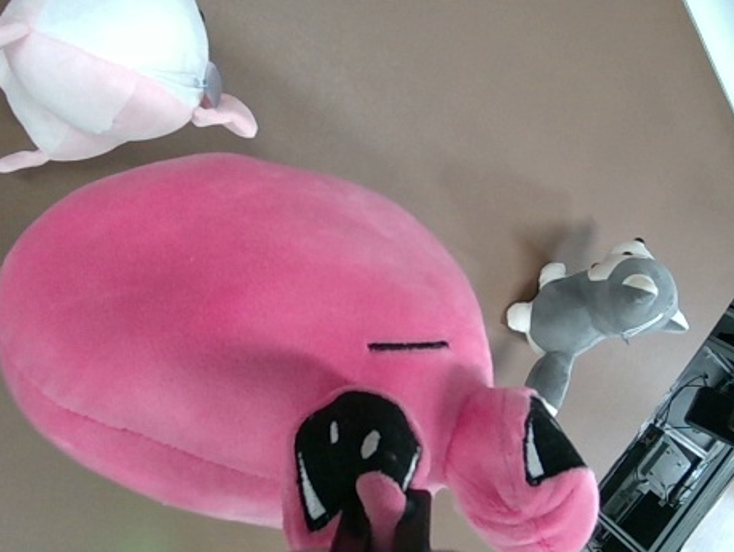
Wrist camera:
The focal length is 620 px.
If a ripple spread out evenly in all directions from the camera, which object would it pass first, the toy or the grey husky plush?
the toy
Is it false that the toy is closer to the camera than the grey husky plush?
no
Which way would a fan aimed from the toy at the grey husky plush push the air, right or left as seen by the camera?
right
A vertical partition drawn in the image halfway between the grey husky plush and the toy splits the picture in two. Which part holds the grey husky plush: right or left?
right
